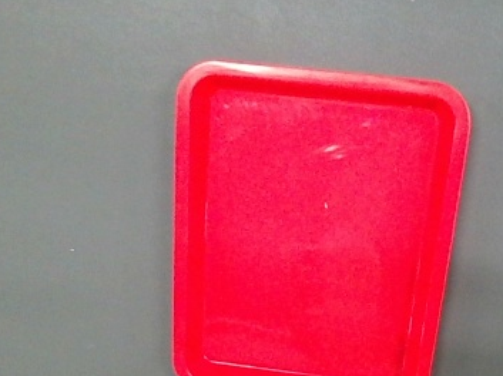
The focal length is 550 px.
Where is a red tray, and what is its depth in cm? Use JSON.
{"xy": [322, 79], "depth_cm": 49.8}
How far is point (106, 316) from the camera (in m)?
0.60
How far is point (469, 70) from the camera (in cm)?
49.7
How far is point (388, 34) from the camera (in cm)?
49.4
